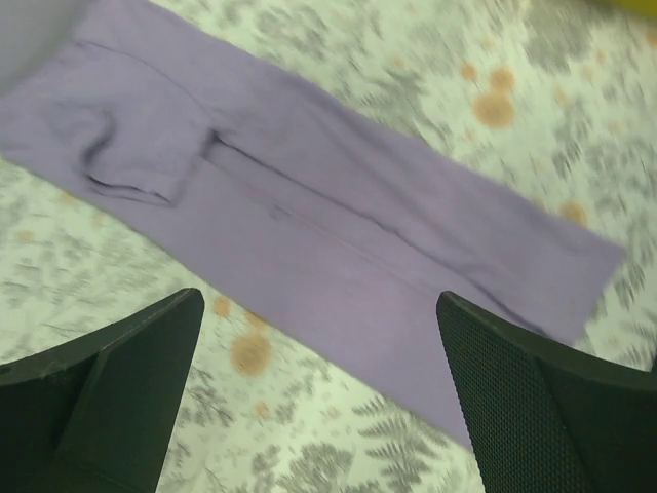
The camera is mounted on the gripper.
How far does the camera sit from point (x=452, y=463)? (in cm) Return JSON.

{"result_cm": 35.6}

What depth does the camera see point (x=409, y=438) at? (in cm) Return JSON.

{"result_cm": 36.2}

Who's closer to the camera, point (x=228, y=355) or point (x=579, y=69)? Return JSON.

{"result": "point (x=228, y=355)"}

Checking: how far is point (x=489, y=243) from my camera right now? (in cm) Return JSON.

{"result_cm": 40.5}

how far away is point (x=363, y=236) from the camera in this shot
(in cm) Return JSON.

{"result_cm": 41.0}

